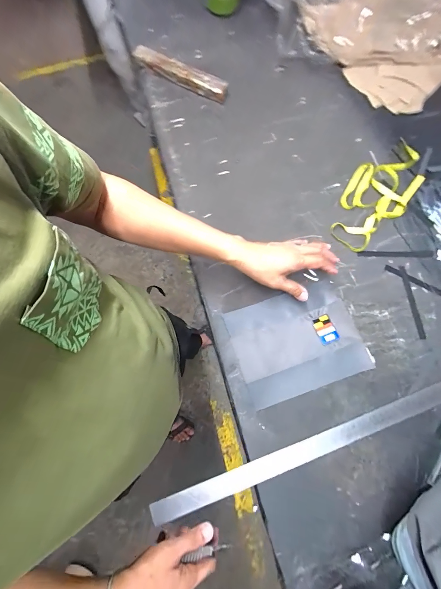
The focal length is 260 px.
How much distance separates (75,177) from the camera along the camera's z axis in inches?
10.95

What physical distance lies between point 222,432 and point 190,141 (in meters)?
1.193

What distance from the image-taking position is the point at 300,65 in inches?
26.51

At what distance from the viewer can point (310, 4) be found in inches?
31.98

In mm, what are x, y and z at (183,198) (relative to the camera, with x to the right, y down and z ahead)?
(-84, -214, 587)

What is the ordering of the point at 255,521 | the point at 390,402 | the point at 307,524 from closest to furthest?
1. the point at 307,524
2. the point at 390,402
3. the point at 255,521

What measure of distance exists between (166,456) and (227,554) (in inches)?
18.99

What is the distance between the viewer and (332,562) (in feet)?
1.258

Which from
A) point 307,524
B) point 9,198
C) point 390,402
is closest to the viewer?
point 9,198

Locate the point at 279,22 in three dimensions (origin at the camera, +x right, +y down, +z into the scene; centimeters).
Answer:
(16.5, -75.6, 73.1)

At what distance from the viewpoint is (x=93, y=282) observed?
0.267m

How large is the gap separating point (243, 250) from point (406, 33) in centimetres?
84.3

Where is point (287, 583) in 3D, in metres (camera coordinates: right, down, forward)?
(0.097, 0.416, 0.379)

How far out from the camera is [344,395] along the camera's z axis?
0.449 m

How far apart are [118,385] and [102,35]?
1612 mm

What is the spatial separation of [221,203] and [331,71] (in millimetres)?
480

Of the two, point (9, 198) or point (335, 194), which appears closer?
point (9, 198)

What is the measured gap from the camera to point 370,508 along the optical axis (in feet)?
1.317

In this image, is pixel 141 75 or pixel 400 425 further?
pixel 141 75

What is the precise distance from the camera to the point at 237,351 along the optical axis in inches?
18.56

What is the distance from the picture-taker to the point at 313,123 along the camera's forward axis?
2.058ft

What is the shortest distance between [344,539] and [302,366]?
253 mm
